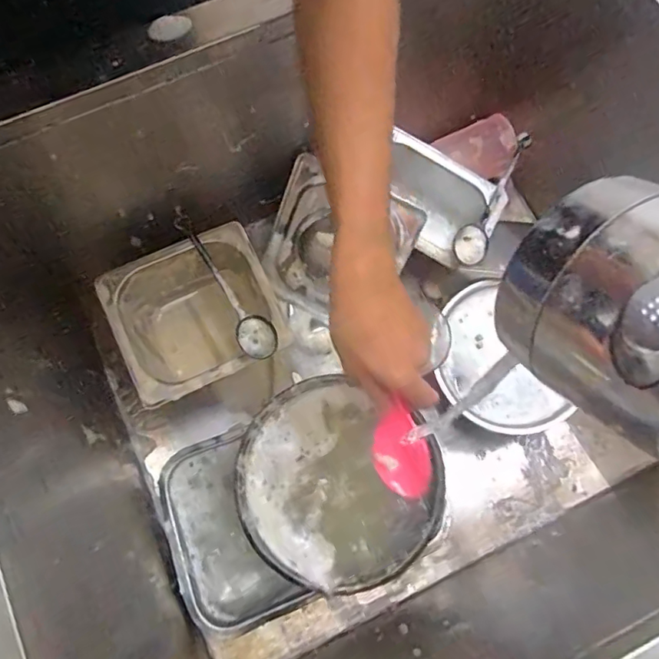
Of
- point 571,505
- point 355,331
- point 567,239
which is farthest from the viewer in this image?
point 571,505

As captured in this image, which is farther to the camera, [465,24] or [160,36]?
[465,24]

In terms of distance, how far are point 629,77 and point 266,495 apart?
552 mm

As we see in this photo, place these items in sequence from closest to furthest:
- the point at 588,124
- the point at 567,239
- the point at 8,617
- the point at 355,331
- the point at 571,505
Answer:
the point at 567,239
the point at 8,617
the point at 355,331
the point at 588,124
the point at 571,505

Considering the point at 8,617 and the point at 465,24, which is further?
the point at 465,24

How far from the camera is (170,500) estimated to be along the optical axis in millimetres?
582

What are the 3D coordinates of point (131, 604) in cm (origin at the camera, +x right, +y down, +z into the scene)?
(-18.2, 25.3, 46.9)

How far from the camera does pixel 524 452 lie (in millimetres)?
629

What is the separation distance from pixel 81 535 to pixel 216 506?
6.38 inches

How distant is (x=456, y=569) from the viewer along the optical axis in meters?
0.589

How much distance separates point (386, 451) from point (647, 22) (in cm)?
45.0

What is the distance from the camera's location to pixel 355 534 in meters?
0.553

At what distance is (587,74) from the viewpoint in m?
0.526

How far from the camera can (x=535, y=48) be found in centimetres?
56.8

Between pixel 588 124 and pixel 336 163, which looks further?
pixel 588 124

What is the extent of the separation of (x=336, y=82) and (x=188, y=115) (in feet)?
1.297

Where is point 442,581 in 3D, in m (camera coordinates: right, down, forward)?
(0.132, 0.295, 0.596)

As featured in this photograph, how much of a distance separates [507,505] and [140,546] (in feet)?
1.375

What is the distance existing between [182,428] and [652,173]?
59.0 centimetres

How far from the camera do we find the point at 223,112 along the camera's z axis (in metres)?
0.685

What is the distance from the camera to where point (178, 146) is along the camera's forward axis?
2.231 ft

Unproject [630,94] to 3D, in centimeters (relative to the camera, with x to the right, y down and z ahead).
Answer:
(28.9, -22.6, 48.9)

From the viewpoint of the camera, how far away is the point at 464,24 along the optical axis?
625 millimetres
